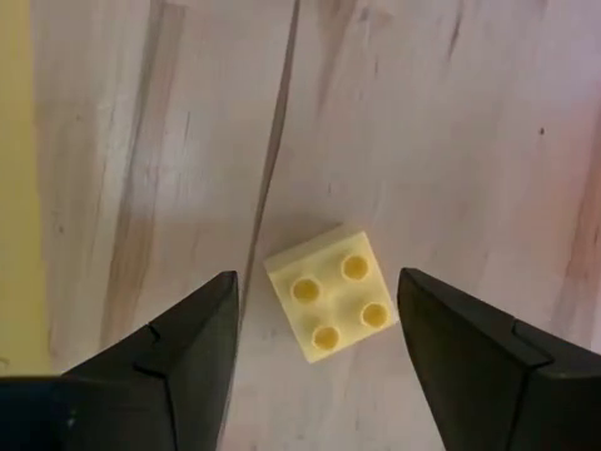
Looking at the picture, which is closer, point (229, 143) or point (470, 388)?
point (470, 388)

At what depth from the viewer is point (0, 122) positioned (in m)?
0.12

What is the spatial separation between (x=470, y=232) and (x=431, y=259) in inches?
0.71

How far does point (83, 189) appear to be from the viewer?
0.13 meters

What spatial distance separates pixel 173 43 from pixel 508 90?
0.386 ft

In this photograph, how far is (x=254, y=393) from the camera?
0.475 ft

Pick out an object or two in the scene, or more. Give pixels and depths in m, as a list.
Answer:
- small yellow brick (331, 291): 0.125 m

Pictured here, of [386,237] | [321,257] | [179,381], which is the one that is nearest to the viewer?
[179,381]

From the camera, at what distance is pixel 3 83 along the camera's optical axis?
0.12 metres

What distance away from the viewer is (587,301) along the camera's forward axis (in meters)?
0.17

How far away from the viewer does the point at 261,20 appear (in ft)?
0.43

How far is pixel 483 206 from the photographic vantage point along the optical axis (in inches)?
5.98

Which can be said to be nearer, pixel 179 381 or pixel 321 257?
pixel 179 381

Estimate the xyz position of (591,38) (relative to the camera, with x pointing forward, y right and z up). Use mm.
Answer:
(152, 107, 69)

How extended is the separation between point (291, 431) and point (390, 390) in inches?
1.57

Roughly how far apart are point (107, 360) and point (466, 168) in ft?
0.43

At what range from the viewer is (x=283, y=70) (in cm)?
13.3

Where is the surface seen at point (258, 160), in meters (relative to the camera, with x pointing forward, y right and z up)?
(0.135, -0.014, 0.021)
